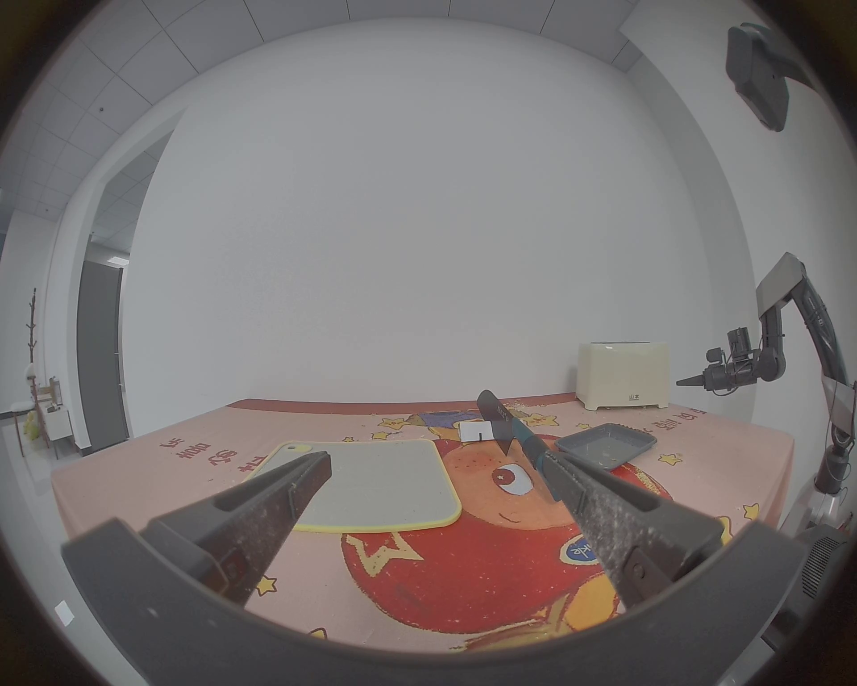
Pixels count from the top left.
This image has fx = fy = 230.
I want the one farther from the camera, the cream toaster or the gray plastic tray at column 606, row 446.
cream toaster
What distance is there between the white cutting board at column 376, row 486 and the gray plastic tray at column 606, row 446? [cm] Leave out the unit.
34.5
